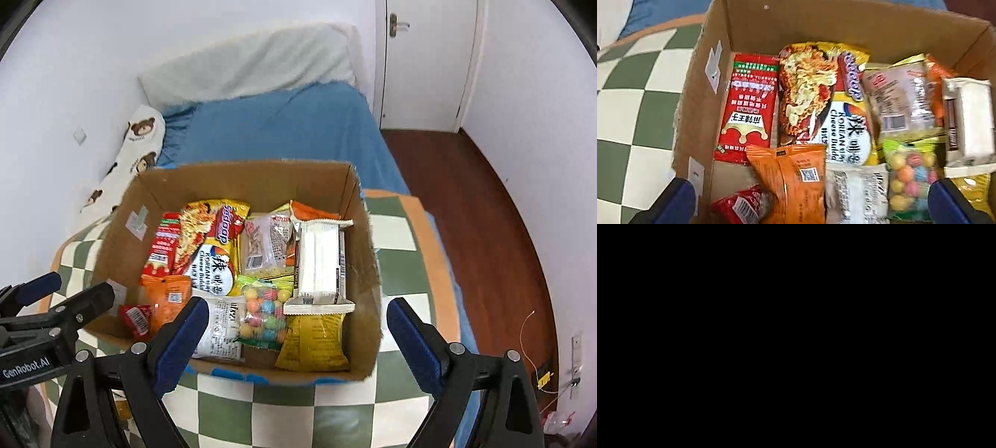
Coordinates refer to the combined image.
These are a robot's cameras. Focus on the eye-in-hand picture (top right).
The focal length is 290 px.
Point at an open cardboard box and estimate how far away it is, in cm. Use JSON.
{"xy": [790, 15], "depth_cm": 41.9}
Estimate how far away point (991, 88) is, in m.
0.394
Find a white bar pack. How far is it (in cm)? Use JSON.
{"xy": [969, 125], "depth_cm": 35.5}
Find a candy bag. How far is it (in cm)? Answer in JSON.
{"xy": [910, 180], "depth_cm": 35.7}
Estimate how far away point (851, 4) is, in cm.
39.8
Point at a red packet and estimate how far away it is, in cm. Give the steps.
Position in the image: (750, 118)
Endpoints: (725, 104), (774, 114)
Apparent span = sqrt((774 - 725)^2 + (114 - 104)^2) = 50 px
Physical span: about 7.4 cm
Distance = focal length * physical span / apparent span = 290 * 7.4 / 50 = 42.9 cm
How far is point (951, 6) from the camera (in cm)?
195.3
